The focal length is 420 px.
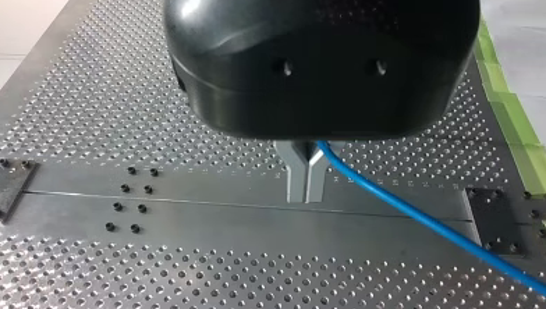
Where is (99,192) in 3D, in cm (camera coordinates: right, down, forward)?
(-22.5, 5.0, 54.9)

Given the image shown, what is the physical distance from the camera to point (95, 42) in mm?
782

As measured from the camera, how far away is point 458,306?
453mm

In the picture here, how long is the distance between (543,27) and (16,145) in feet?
3.228

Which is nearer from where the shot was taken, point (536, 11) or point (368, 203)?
point (368, 203)

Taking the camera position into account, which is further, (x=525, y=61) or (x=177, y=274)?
(x=525, y=61)

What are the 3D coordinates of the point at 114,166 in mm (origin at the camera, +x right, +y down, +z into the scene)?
(-216, 16, 580)

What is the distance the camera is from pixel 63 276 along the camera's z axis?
1.544 ft

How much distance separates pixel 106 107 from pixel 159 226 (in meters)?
0.248

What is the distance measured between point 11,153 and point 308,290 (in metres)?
0.448

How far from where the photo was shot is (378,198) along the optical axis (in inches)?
21.75

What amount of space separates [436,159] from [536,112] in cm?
21.6

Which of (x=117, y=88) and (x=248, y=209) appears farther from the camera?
(x=117, y=88)

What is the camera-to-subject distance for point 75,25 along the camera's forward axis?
0.819 metres

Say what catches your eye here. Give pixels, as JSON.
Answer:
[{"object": "blue cable", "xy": [422, 217]}]

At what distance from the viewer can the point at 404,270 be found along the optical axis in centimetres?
48.2

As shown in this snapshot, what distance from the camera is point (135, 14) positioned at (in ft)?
2.790

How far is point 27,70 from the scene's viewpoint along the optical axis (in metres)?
0.722
